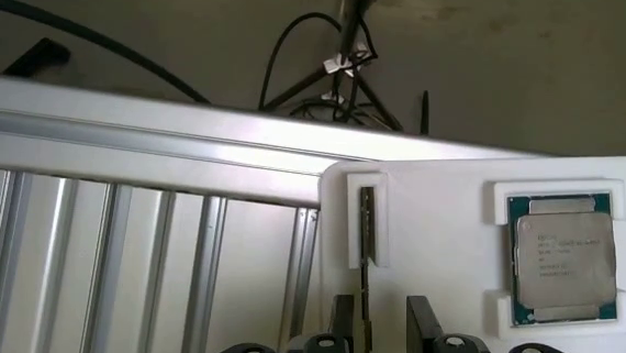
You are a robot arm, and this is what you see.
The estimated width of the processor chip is 4cm.
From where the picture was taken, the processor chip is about 18cm away.
